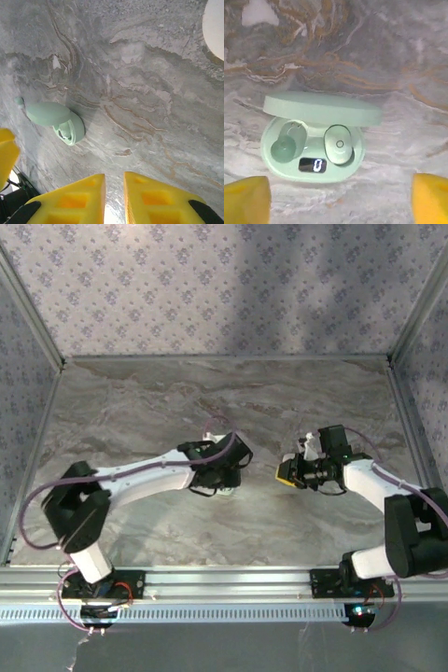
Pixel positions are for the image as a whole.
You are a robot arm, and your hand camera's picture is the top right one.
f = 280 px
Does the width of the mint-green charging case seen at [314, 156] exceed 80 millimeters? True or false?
False.
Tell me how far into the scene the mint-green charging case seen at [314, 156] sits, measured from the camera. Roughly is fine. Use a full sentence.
From the viewpoint of this photo, the mint-green charging case seen at [314, 156] is 16 centimeters away.
